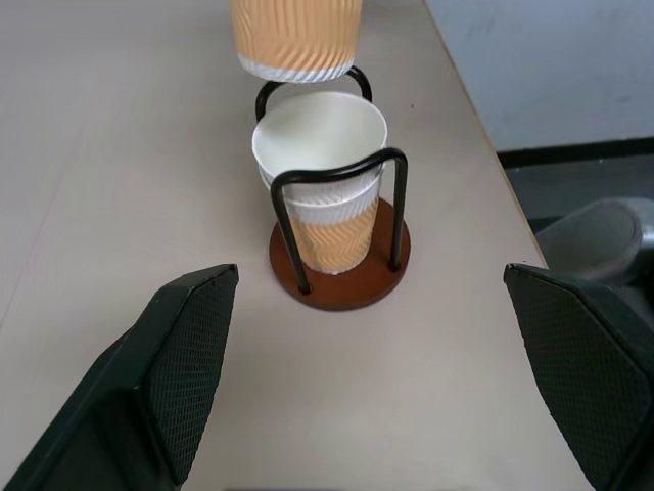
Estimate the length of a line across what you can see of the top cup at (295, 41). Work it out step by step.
Real size ≈ 5.2 cm
Endpoints: (236, 41), (357, 41)
Apparent size = 357 - 236 = 121 px
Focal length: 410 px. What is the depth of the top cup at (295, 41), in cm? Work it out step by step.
Depth = focal length * real size / apparent size = 410 * 5.2 / 121 = 17.6 cm
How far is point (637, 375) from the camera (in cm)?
6.0
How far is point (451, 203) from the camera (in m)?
0.317
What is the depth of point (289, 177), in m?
0.185
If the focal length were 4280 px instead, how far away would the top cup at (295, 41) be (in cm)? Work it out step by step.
Depth = focal length * real size / apparent size = 4280 * 5.2 / 121 = 183.9 cm
